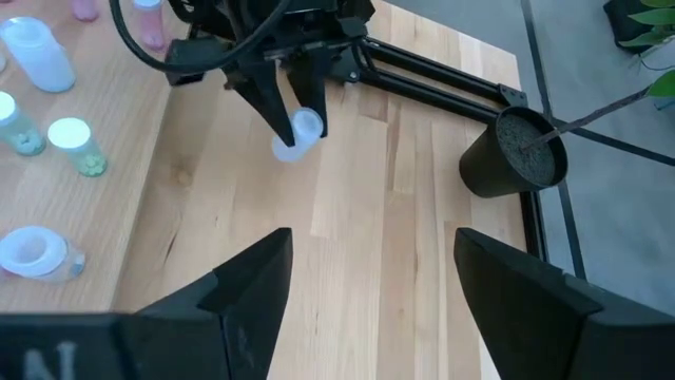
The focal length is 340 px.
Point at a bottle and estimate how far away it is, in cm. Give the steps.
Pixel: (40, 257)
Endpoints: (37, 278), (47, 228)
Span in the image = sqrt((47 - 37)**2 + (278 - 228)**2) = 51 px
Physical span ~ 3.5 cm
Distance = focal length * physical span / span in the image = 340 * 3.5 / 51 = 23.3 cm
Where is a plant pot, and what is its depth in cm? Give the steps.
Pixel: (496, 175)
Endpoints: (505, 108), (517, 192)
Span in the image = sqrt((517 - 505)**2 + (192 - 108)**2) = 85 px
Physical span ~ 12.0 cm
Distance = focal length * physical span / span in the image = 340 * 12.0 / 85 = 48.0 cm
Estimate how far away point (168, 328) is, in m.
0.046
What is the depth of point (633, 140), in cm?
239.6
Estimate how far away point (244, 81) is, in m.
0.286
